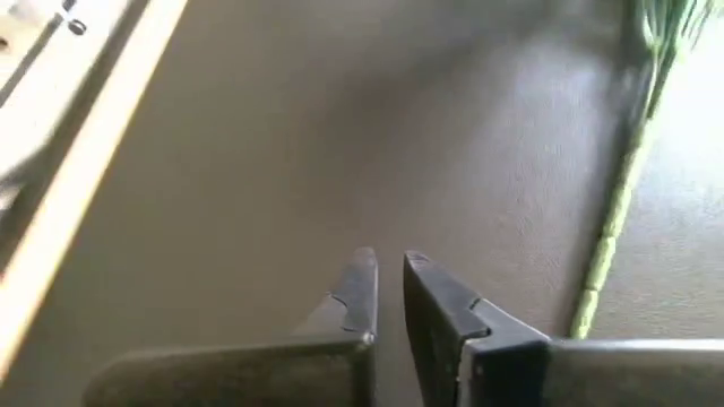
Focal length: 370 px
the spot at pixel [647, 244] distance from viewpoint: 12 cm
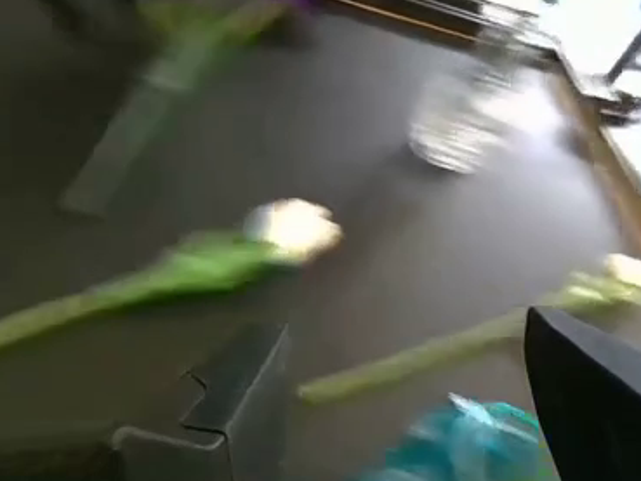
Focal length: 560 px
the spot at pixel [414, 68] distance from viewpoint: 59 cm
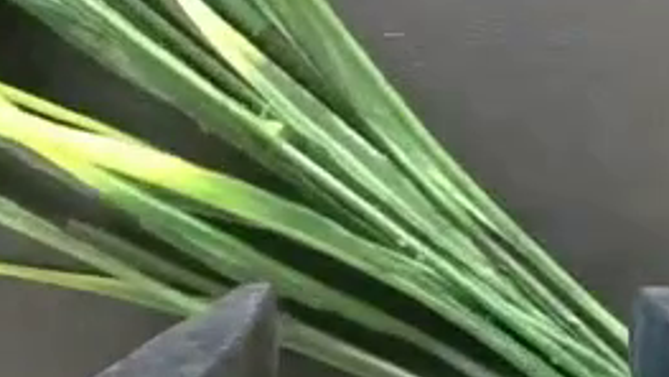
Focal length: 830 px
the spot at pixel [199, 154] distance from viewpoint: 13 cm
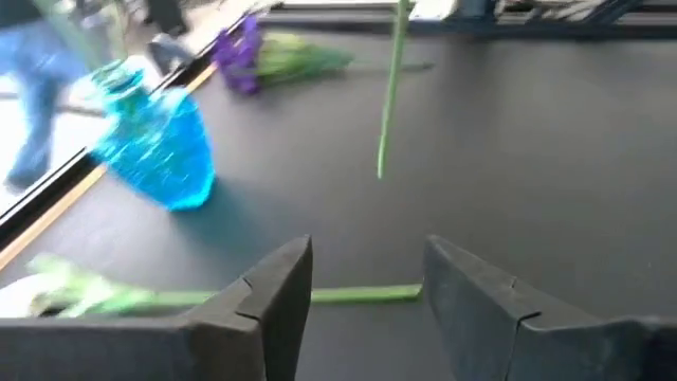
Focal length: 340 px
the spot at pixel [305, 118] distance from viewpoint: 39 cm
